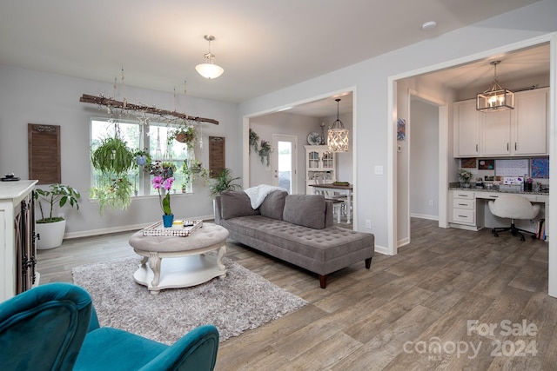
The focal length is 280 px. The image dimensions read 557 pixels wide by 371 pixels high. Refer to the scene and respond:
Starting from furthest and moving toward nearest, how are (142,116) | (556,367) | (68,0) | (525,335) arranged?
(142,116), (68,0), (525,335), (556,367)

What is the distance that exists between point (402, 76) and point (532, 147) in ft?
9.47

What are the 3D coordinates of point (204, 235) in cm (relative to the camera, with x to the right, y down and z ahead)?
(-75, 51, 283)

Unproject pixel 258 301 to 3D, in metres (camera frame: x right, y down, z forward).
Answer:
(-0.18, 1.02, 2.44)

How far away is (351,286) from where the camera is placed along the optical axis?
278cm

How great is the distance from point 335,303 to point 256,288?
762 millimetres

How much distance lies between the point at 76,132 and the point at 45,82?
2.77ft

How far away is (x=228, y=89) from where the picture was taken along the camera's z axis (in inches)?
212

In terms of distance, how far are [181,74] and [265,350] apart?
4.22 metres

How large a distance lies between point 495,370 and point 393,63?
339 cm

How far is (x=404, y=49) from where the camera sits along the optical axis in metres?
3.56

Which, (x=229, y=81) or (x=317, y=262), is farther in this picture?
(x=229, y=81)

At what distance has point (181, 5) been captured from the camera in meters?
2.62

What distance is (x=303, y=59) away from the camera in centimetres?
394

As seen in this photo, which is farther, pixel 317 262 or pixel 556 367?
pixel 317 262

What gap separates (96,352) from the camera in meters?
1.09

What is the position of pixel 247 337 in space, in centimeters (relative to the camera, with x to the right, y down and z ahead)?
(-22, 107, 196)

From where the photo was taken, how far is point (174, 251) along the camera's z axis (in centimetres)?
258

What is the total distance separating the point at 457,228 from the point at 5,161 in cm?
761

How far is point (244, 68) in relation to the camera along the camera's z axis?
4266 mm

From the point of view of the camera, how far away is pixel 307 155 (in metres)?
8.13

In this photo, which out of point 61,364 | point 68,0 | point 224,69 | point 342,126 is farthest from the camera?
point 342,126

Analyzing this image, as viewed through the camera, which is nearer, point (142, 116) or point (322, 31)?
point (322, 31)
